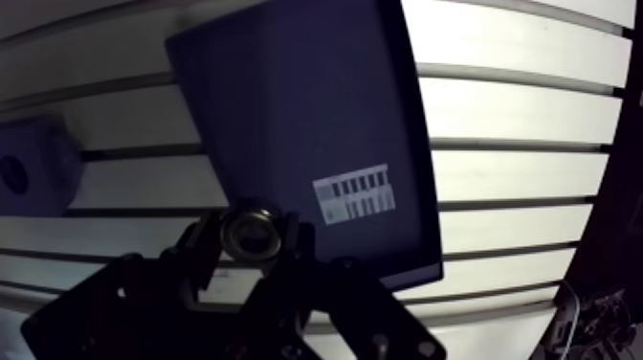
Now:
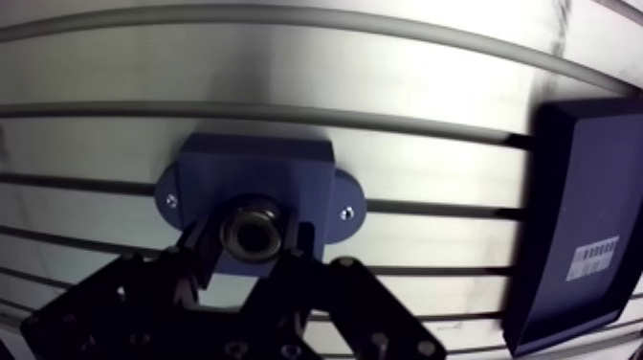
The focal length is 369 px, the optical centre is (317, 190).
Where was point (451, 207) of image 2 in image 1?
[149, 150]
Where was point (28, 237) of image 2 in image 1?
out of view
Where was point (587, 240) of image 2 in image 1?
[328, 173]
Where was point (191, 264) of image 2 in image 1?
on the gripper
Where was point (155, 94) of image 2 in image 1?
out of view
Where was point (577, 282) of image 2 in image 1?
[350, 227]
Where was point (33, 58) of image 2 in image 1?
out of view
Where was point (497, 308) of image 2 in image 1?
hidden
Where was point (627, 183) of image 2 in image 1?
[354, 94]
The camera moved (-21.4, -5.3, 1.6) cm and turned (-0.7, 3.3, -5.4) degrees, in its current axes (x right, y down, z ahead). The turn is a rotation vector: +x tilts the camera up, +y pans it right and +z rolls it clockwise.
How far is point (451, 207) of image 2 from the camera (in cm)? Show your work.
In image 1: (149, 150)
Lens distortion: too large to triangulate
Estimated depth: about 21.8 cm
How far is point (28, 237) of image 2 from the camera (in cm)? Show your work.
In image 1: out of view, so can't triangulate
Estimated depth: about 22.0 cm
